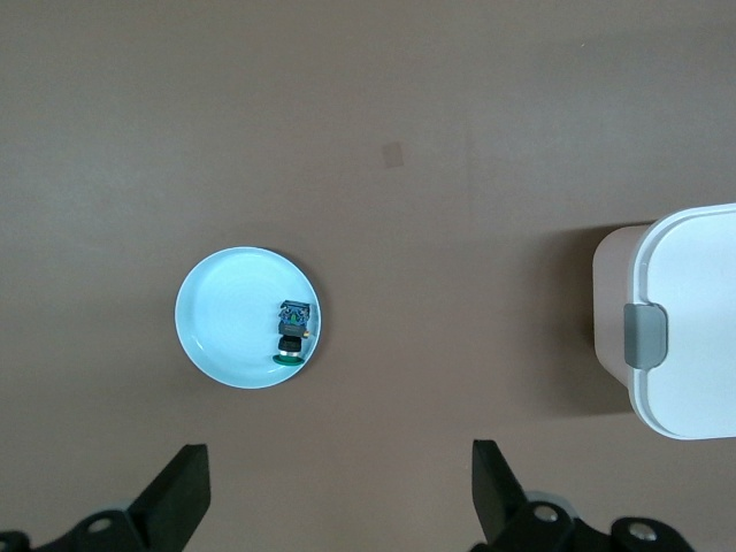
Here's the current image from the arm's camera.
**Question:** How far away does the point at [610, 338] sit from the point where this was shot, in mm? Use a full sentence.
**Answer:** The point at [610, 338] is at a depth of 528 millimetres.

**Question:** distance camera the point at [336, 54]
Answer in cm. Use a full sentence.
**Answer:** Seen from the camera, the point at [336, 54] lies at a depth of 53.9 centimetres.

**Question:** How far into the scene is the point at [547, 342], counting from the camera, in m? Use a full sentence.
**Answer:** The point at [547, 342] sits 0.593 metres from the camera.

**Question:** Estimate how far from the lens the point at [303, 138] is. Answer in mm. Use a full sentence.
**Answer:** The point at [303, 138] is at a depth of 553 millimetres.

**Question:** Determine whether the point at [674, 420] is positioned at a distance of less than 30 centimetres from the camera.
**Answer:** no

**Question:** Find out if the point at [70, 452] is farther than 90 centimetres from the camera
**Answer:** no

